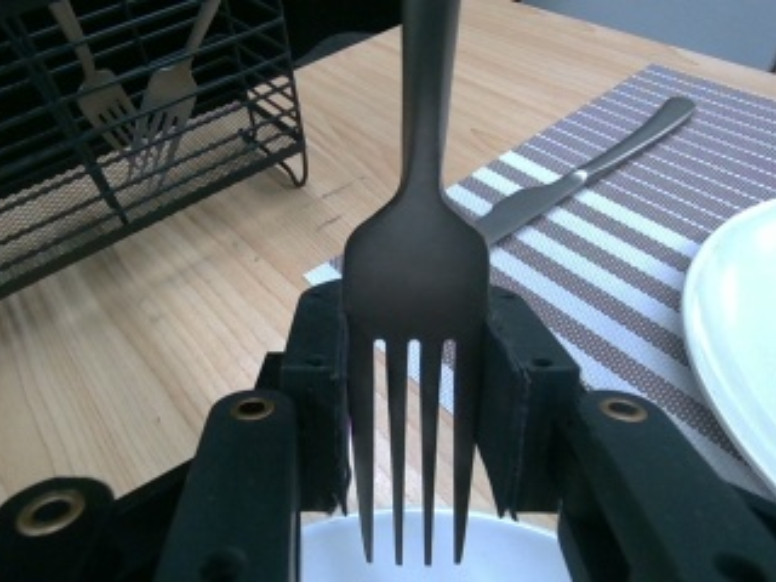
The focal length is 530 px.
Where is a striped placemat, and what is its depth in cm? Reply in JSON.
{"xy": [597, 260], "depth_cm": 24.5}
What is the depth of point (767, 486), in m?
0.170
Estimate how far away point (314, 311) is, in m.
0.091
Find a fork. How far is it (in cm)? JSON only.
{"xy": [415, 267], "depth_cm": 8.3}
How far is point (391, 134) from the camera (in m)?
0.335
